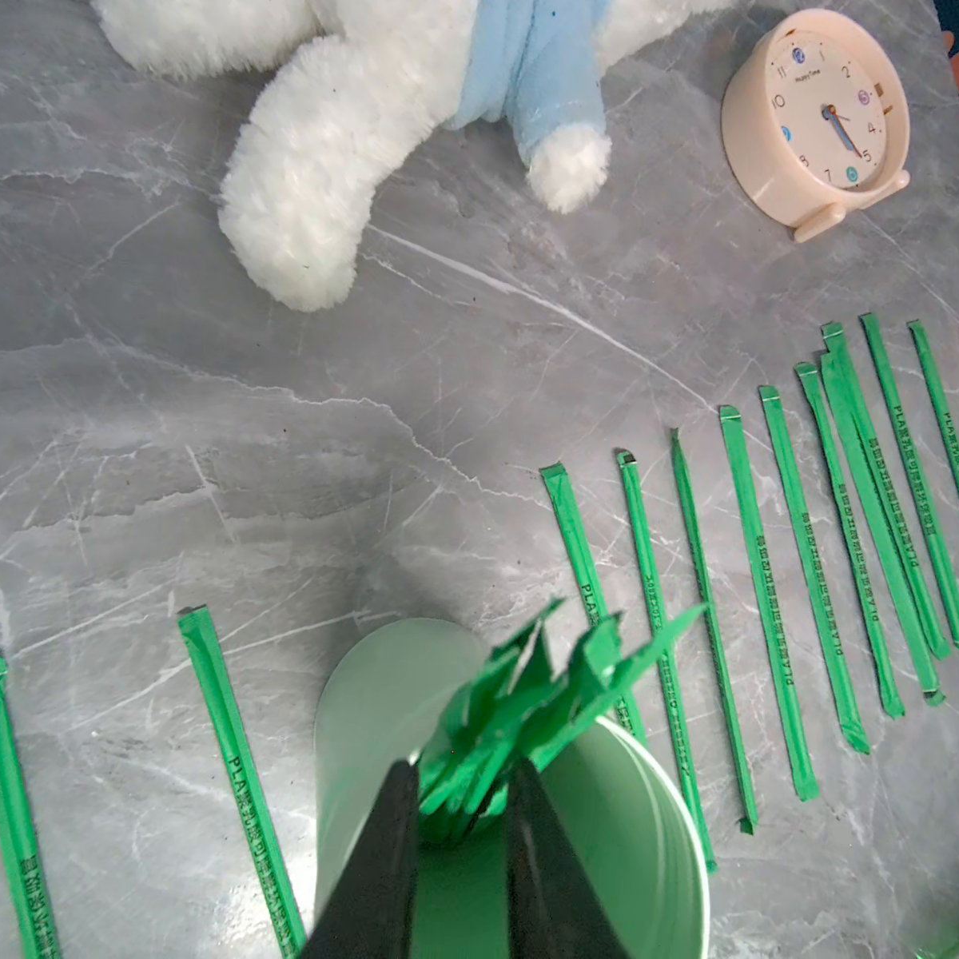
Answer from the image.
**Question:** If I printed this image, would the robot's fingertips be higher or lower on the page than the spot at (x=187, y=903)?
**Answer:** higher

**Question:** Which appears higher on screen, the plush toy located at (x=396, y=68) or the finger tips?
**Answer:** the plush toy located at (x=396, y=68)

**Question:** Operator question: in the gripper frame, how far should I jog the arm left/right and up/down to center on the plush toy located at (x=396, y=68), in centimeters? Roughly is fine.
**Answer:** left by 3 centimeters, up by 13 centimeters

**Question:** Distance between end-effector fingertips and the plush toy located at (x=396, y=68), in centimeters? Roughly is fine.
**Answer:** ~26 centimeters

